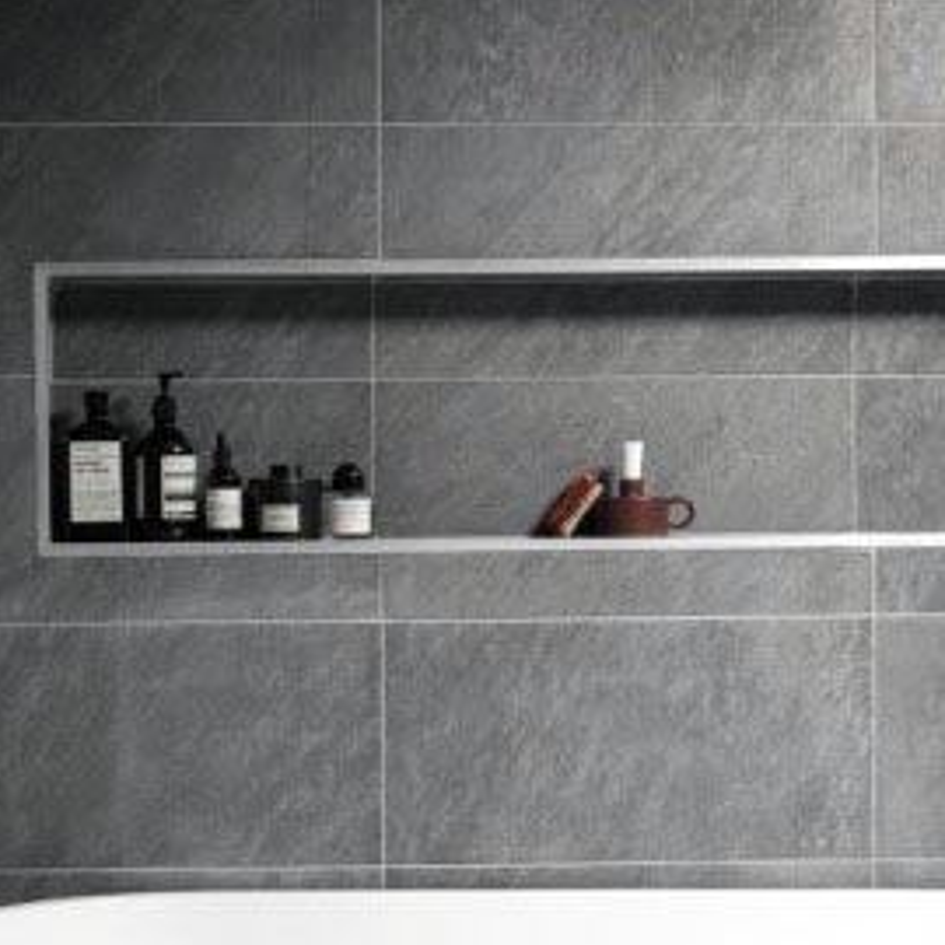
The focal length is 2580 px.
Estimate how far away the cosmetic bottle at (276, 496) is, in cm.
368.0
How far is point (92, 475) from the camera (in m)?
3.69
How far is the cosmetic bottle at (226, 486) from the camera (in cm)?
367.2
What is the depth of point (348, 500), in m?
3.68
